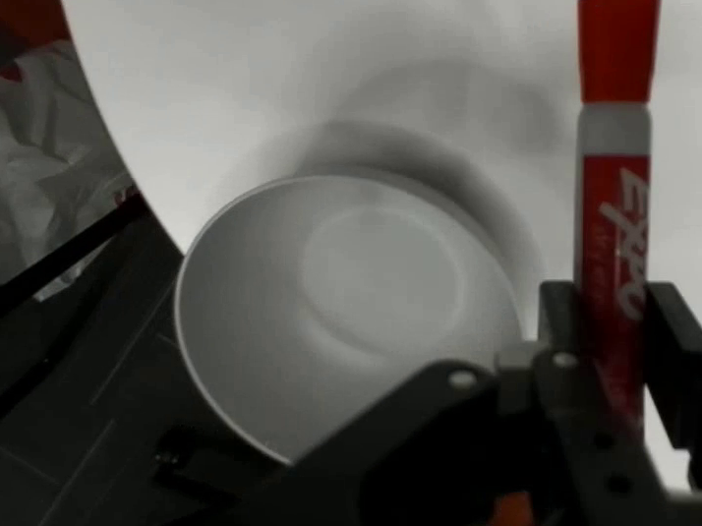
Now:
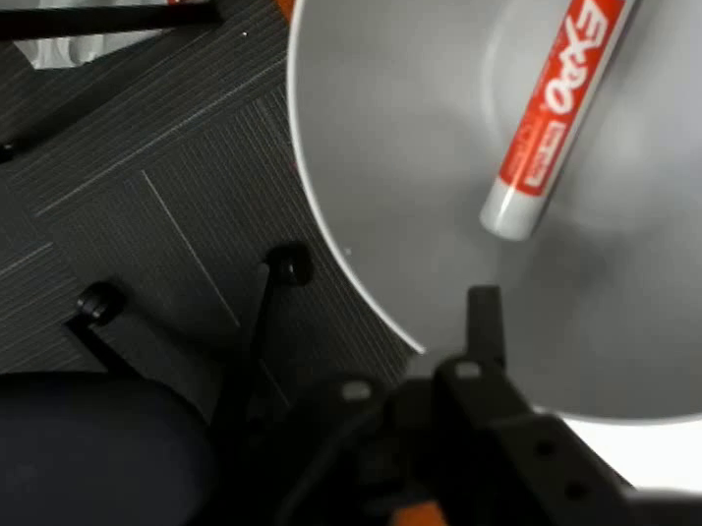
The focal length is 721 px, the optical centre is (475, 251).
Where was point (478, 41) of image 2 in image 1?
[290, 290]
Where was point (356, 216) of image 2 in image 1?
[262, 421]
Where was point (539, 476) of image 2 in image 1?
on the gripper
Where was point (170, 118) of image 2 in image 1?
[160, 284]
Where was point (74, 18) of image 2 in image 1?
[56, 258]
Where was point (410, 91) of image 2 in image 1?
[265, 337]
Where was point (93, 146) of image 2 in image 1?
[111, 332]
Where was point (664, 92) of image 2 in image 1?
[398, 276]
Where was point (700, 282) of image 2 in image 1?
hidden
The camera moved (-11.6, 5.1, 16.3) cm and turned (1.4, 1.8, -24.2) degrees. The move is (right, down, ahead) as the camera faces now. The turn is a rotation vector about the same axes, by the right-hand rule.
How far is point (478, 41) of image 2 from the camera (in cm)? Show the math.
Match in image 1: (290, 290)
Lens distortion: small
With the camera's turn undone = (290, 290) rotated by (-1.4, -1.8, 24.2) degrees = (263, 223)
Shift in x = 263 - 478 = -215 px
Pixels from centre = 263 - 475 = -212 px
Depth = (focal length * move right - pixels from centre * move ahead) / shift = (721 * (-11.6) - (-212) * 16.3) / (-215) = (-8363.6 - (-3455.6)) / (-215) = -4908 / (-215) = 22.8 cm
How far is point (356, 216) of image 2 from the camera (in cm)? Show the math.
Match in image 1: (262, 421)
Lens distortion: small
With the camera's turn undone = (262, 421) rotated by (-1.4, -1.8, 24.2) degrees = (181, 332)
Shift in x = 181 - 356 = -175 px
Pixels from centre = 181 - 475 = -294 px
Depth = (focal length * move right - pixels from centre * move ahead) / shift = (721 * (-11.6) - (-294) * 16.3) / (-175) = (-8363.6 - (-4792.2)) / (-175) = -3571.4 / (-175) = 20.4 cm
